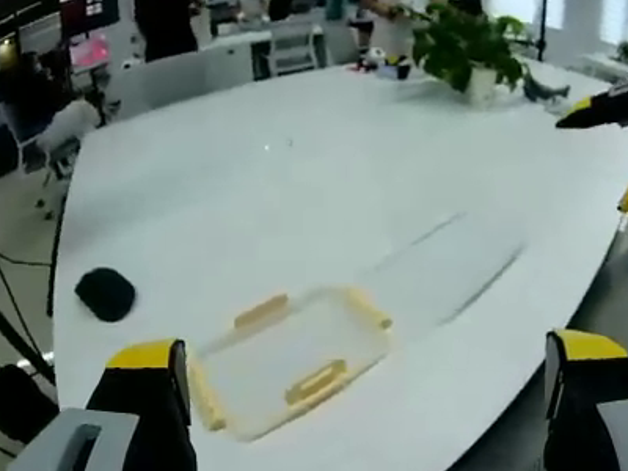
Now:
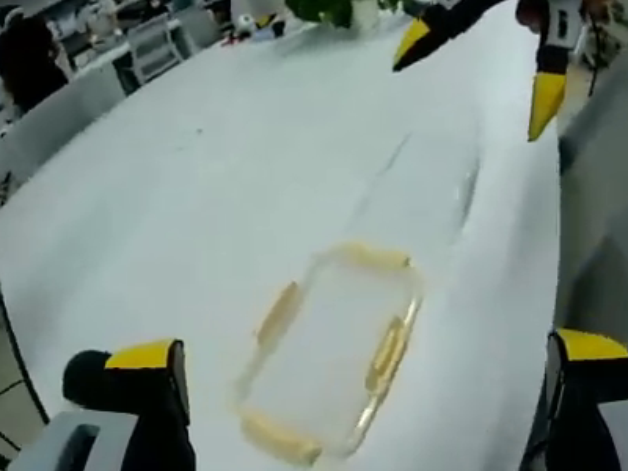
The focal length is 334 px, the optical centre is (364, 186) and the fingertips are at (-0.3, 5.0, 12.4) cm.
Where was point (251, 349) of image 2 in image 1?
[229, 328]
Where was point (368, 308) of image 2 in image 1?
[328, 344]
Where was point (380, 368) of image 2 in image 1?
[305, 390]
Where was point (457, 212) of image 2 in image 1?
[461, 300]
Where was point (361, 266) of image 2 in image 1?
[347, 311]
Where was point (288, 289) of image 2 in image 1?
[277, 298]
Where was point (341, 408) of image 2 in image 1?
[263, 405]
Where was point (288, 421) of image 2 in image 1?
[218, 391]
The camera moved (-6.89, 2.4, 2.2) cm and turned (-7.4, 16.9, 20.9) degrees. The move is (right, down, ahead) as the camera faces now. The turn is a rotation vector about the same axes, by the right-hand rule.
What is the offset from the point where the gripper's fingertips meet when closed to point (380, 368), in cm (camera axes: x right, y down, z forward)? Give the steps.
Match in image 1: (305, 390)
Lens distortion: large, but it has little effect on this depth
Corrected for the turn = (305, 390) rotated by (7.4, -16.9, -20.9) degrees = (278, 371)
Disparity in x = 278 - 380 = -102 px
Pixels from centre = 278 - 364 = -86 px
Depth = (focal length · move right - pixels from centre · move ahead) / disparity = (334 · (-6.89) - (-86) · 2.2) / (-102) = (-2301.26 - (-189.2)) / (-102) = -2112.06 / (-102) = 20.7 cm
Right of the camera ≈ 1.1 cm
Down from the camera ≈ 12.6 cm
From the fingertips = (right, down, depth) - fingertips = (1.1, 12.6, 20.7) - (-0.3, 5.0, 12.4) = (1.4, 7.6, 8.3) cm
Would the fingertips close on that exact spot? no
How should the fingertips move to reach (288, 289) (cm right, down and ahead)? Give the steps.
Match in image 1: (277, 298)
Lens distortion: small
Corrected for the turn = (277, 298) rotated by (7.4, -16.9, -20.9) degrees = (212, 305)
Disparity in x = 212 - 288 = -76 px
Pixels from centre = 212 - 364 = -152 px
Depth = (focal length · move right - pixels from centre · move ahead) / disparity = (334 · (-6.89) - (-152) · 2.2) / (-76) = (-2301.26 - (-334.4)) / (-76) = -1966.86 / (-76) = 25.9 cm
Right of the camera ≈ -6.3 cm
Down from the camera ≈ 8.4 cm
From the fingertips = (right, down, depth) - fingertips = (-6.3, 8.4, 25.9) - (-0.3, 5.0, 12.4) = (-6.0, 3.4, 13.5) cm
Would the fingertips close on that exact spot? no
